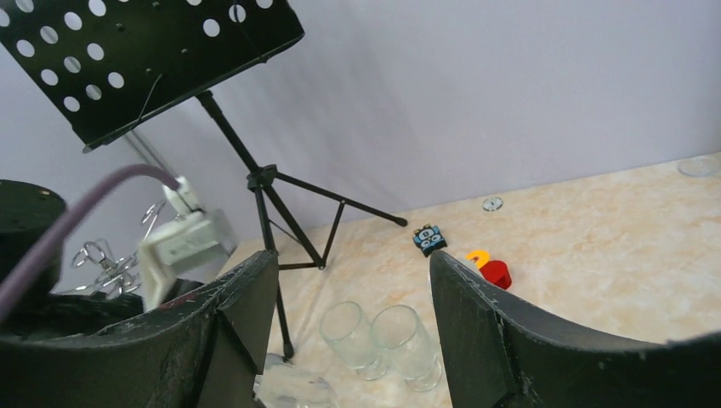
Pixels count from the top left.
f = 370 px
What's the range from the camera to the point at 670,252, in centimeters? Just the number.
50
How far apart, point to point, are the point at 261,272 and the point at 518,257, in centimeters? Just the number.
57
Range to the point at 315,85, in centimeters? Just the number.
72
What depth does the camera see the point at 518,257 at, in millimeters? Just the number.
608
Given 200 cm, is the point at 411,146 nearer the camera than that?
Yes
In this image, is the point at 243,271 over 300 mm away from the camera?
No
